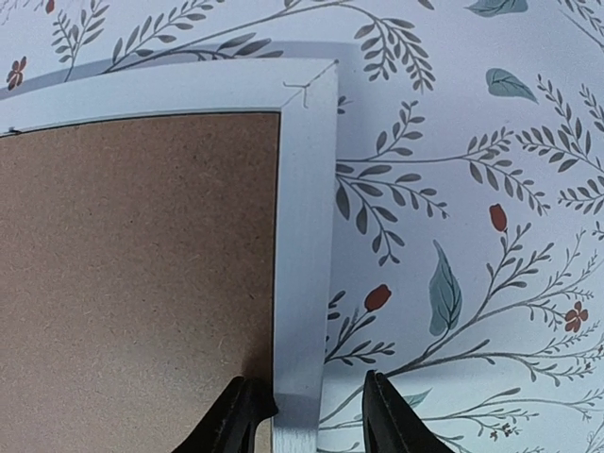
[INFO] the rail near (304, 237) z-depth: 3 in.
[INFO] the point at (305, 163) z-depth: 3 in.
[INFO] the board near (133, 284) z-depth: 4 in.
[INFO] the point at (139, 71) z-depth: 3 in.
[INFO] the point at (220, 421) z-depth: 3 in.
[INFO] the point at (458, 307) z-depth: 4 in.
